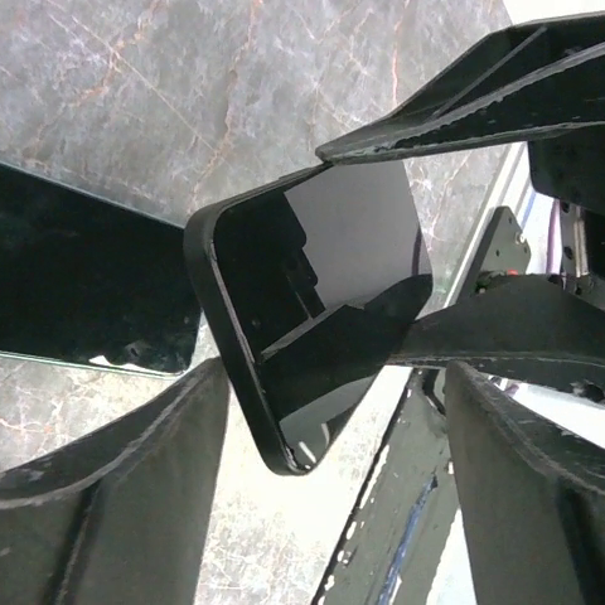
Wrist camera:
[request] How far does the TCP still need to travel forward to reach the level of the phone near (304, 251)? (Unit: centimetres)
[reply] Approx. 2.7 cm.
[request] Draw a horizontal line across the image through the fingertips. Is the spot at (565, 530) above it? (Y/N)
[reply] N.
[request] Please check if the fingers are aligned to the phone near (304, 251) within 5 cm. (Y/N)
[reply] Y.
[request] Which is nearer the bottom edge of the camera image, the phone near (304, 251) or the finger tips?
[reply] The finger tips.
